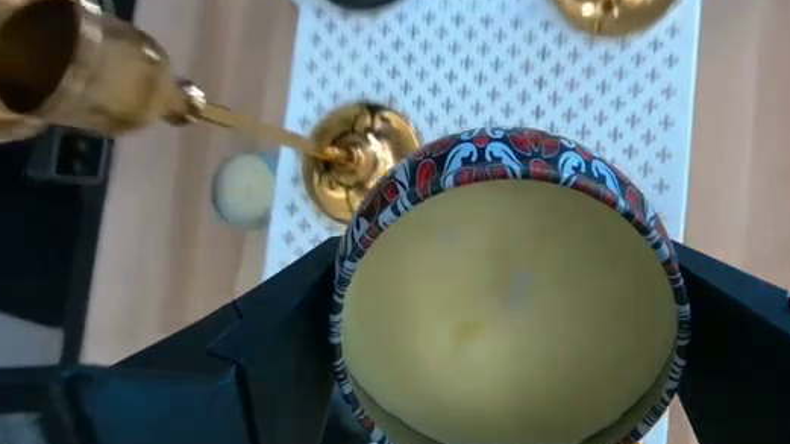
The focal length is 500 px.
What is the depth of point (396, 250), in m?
0.083
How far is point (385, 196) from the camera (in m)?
0.079
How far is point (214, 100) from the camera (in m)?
0.431
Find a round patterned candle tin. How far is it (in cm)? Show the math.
Location: (505, 305)
Edge pixels: (334, 290), (684, 290)
Span in the image = 684 − 334 = 350 px
Actual span ≈ 5.8 cm
Depth = focal length × actual span ÷ span in the image = 500 × 5.8 ÷ 350 = 8.3 cm
